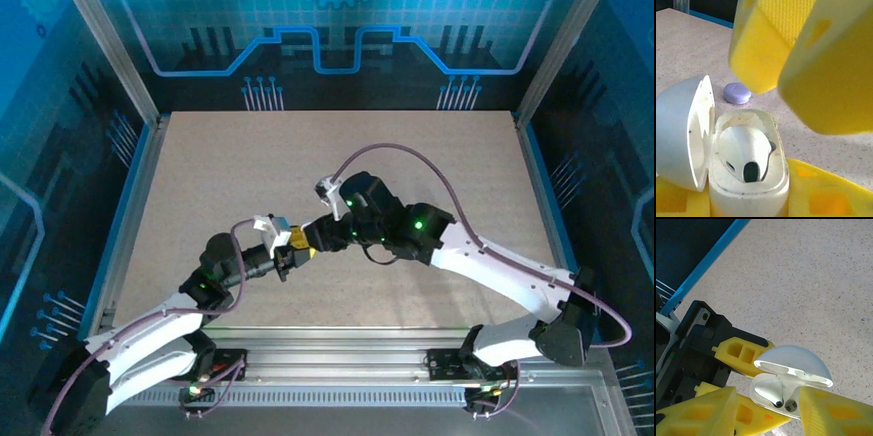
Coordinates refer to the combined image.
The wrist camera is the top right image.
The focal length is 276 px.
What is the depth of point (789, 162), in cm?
8.0
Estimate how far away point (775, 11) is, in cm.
8.7
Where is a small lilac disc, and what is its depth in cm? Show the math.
Position in the image: (737, 92)
Edge pixels: (722, 93), (750, 93)
Size in pixels = 750 - 722 = 28 px
Real size ~ 5.0 cm
Depth = focal length * real size / size in pixels = 276 * 5.0 / 28 = 49.3 cm
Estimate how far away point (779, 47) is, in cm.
8.8
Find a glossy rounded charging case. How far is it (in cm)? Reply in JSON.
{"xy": [749, 184], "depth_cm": 6.3}
